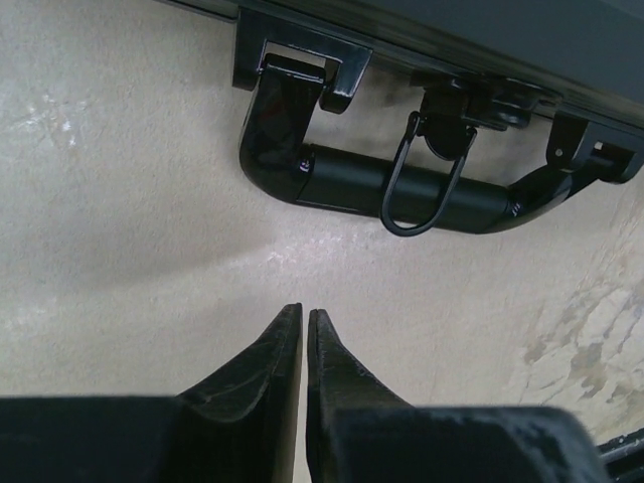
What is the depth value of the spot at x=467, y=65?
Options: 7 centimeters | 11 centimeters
11 centimeters
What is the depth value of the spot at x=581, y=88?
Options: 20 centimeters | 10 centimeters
10 centimeters
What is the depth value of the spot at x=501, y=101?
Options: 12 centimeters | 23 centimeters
12 centimeters
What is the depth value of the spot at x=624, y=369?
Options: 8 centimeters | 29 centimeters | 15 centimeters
29 centimeters
